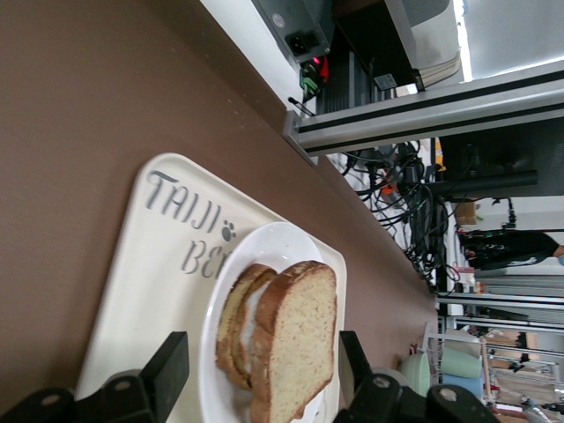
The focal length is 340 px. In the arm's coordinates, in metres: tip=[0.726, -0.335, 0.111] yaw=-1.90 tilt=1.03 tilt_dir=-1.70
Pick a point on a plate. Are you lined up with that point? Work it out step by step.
Plate: pixel (275, 246)
Where the gripper would land if lowered straight down: (120, 319)
Offset right in the picture: about 0.158 m
Offset up in the picture: about 0.045 m
Picture right, in the arm's axes = (cos(yaw), sin(yaw)) = (cos(-1.90), sin(-1.90)) = (-0.323, -0.946)
Picture up, in the arm's axes = (-sin(yaw), cos(yaw)) = (0.946, -0.323)
Move = offset right * picture right + offset up * picture up = 0.158 * (-0.323, -0.946) + 0.045 * (0.946, -0.323) = (-0.008, -0.164) m
New position = tip + move = (0.726, -0.335) + (-0.008, -0.164) = (0.718, -0.499) m
Length of the move = sqrt((-0.008)^2 + (-0.164)^2) = 0.164 m
Lined up (within 0.02 m)? 0.164 >= 0.02, so no
